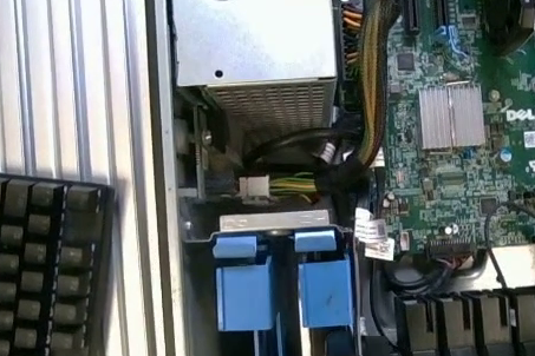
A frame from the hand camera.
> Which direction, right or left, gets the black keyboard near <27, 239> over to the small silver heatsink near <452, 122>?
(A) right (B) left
A
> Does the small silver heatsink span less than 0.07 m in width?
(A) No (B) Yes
B
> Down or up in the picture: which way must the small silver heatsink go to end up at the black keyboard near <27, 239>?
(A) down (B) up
A
